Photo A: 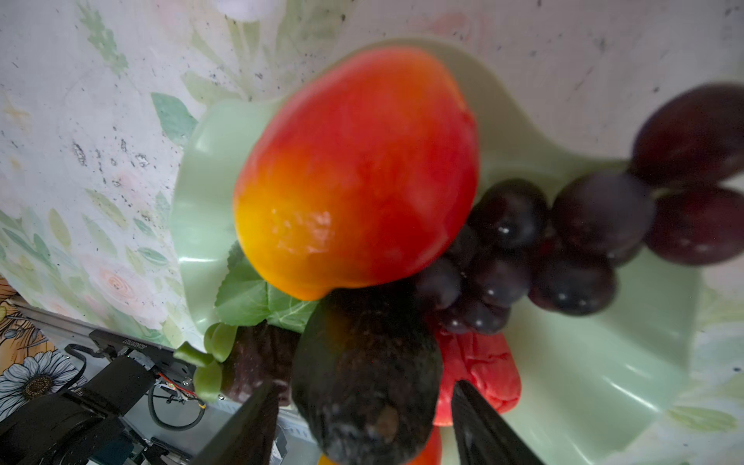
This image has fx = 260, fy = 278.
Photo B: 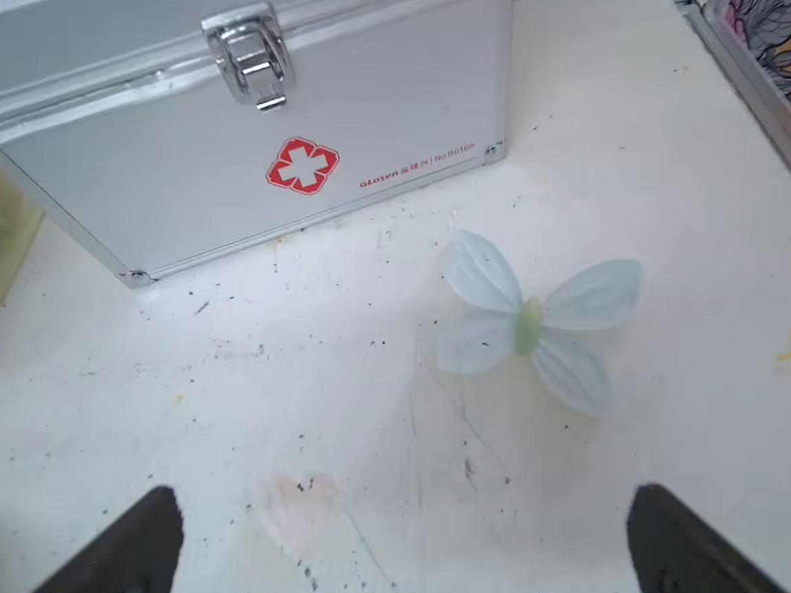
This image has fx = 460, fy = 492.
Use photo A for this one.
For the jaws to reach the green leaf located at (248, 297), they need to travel 5.2 centimetres left, 1.4 centimetres up and 3.6 centimetres forward.
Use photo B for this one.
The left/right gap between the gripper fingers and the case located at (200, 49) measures 8.3 centimetres left.
